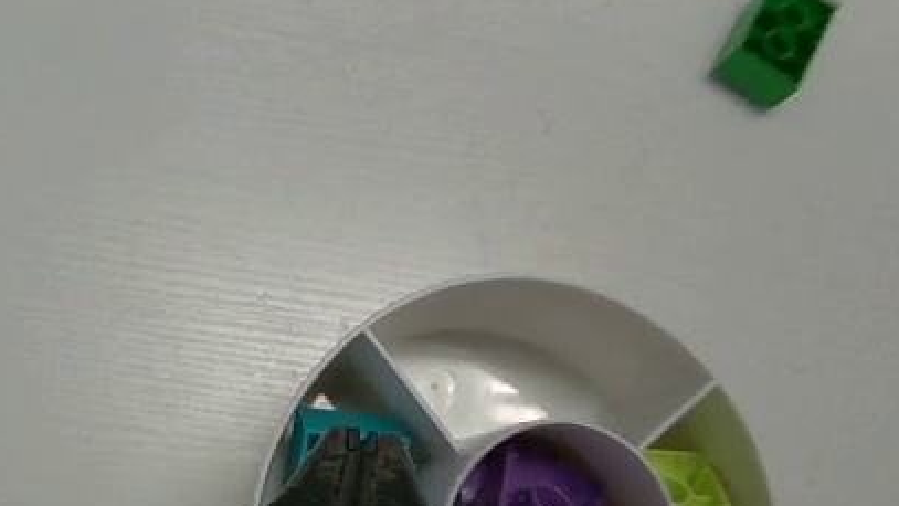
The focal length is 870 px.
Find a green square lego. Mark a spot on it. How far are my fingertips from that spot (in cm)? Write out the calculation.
Where the fingertips would meet: pixel (365, 448), depth ≈ 14.9 cm
Green square lego: pixel (774, 43), depth ≈ 36.7 cm
Forward = object depth − fingertip depth = 36.7 − 14.9 = 21.8 cm
Right of the fingertips ≈ 16.7 cm
Down from the fingertips ≈ -14.8 cm
Distance = √(forward² + right² + down²) = √(21.8² + 16.7² + (-14.8)²) = 31.2 cm
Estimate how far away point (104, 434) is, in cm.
30.8
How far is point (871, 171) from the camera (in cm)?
38.4
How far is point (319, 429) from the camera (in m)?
0.242
